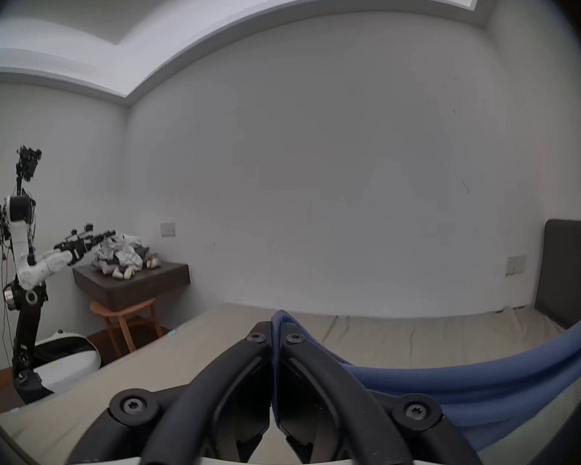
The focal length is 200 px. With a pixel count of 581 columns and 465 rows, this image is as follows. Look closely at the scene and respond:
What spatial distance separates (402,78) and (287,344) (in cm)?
121.8

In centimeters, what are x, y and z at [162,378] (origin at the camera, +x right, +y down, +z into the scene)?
(-42.9, 49.8, 47.4)

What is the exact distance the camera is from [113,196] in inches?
56.10

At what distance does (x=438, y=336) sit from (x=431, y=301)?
0.203 m

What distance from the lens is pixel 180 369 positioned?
0.540 metres

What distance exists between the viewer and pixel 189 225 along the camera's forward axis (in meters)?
1.205

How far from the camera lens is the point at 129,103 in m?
1.340

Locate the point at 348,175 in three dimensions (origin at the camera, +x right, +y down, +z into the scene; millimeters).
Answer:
(269, -261, 887)

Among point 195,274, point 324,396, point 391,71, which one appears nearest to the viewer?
point 324,396

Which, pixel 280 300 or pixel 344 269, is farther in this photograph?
pixel 280 300

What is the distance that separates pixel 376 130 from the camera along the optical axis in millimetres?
824

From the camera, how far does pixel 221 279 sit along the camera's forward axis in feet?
3.796

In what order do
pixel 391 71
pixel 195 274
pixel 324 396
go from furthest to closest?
pixel 195 274 > pixel 391 71 > pixel 324 396

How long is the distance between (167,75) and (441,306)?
2530 mm

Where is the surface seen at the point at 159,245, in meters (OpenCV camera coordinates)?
(-0.989, 0.101, 1.324)

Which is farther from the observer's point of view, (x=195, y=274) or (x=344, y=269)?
(x=195, y=274)

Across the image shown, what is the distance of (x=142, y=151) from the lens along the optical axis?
133.8 centimetres

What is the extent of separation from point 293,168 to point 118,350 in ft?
5.380

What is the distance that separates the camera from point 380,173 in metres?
0.841

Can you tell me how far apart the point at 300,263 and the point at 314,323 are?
0.986 ft

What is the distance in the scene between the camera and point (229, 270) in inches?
44.58

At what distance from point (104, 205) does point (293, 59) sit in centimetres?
196.2

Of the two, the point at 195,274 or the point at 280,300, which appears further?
the point at 195,274
